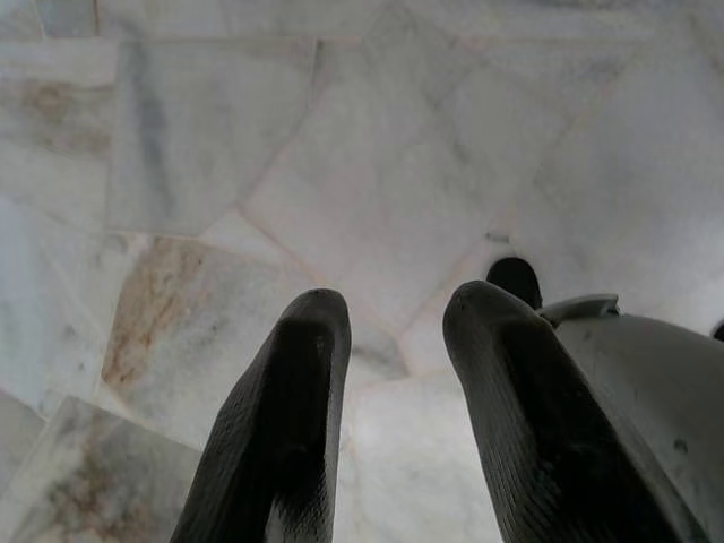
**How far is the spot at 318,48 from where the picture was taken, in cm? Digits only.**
70.4

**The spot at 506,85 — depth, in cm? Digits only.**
65.3

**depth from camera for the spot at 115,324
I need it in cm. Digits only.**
78.1

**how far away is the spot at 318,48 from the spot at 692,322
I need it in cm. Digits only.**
67.4

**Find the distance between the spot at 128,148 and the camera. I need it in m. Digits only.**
0.785

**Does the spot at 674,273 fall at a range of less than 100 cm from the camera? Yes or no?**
yes

